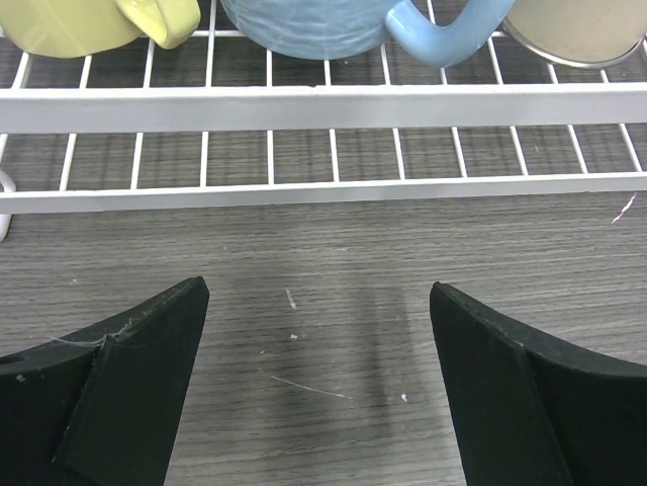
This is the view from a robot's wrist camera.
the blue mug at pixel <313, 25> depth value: 15.8 cm
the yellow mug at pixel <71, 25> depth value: 15.7 cm
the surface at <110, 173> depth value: 20.2 cm
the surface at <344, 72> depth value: 23.2 cm
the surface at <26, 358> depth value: 7.4 cm
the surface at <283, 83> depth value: 22.6 cm
